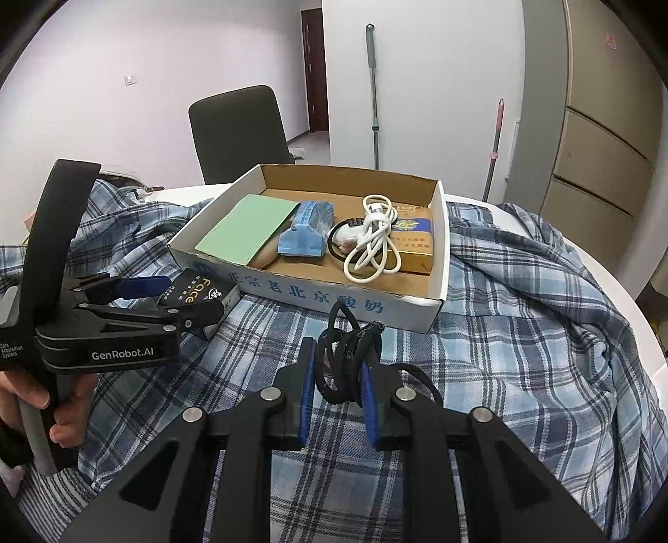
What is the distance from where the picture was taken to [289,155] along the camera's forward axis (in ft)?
3.590

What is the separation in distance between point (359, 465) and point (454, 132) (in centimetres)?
131.9

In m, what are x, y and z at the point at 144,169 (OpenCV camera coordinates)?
(-1.338, -0.777, 1.338)

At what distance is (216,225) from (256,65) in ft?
9.846

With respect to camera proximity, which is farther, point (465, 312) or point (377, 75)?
point (377, 75)

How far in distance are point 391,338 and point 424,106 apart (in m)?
1.217

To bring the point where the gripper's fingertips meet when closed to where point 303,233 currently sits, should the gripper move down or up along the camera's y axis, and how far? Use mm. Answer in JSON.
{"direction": "up", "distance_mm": 77}

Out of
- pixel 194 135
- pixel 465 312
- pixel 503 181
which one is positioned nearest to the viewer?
pixel 465 312

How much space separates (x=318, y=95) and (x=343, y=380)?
4.164 metres

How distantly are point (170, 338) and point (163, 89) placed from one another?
2.138m

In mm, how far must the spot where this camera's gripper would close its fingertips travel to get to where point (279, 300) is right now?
90

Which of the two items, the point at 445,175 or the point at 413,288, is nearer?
the point at 413,288

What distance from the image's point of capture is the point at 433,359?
0.157m

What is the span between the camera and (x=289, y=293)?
0.628 feet

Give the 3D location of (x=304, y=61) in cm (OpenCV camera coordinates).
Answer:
(-42.8, -330.0, 283.0)

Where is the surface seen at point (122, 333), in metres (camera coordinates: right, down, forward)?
(-0.105, 0.027, 0.094)

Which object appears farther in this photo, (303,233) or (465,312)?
(303,233)

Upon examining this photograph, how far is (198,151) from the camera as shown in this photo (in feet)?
2.913

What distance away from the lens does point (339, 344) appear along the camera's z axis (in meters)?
0.118

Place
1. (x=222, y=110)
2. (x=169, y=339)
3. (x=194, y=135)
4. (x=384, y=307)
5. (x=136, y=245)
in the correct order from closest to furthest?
1. (x=169, y=339)
2. (x=384, y=307)
3. (x=136, y=245)
4. (x=222, y=110)
5. (x=194, y=135)

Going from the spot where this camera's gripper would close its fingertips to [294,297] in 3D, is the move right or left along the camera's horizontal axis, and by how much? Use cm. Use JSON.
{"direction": "left", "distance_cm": 3.0}

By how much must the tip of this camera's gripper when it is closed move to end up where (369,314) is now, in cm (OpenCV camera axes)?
(2.5, -1.1, 5.2)

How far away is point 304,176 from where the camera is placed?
319 millimetres

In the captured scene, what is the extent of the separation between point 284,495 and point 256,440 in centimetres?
8.9

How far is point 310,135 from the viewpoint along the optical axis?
3574 millimetres

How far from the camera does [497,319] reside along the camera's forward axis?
18.2cm

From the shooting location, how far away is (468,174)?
1105 millimetres
